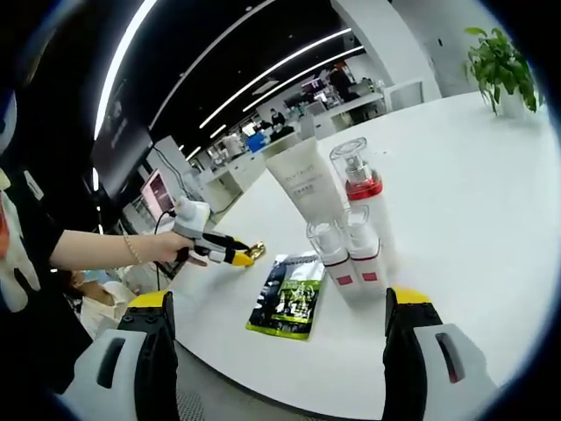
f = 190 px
Question: Compute the depth of pixel <333, 287> in camera coordinates.
Answer: 0.240 m.

Question: Pixel <333, 287> from pixel <295, 346>, distance?
Answer: 0.099 m.

Question: Give me the range from the camera to pixel <387, 174>.
Answer: 0.388 m.

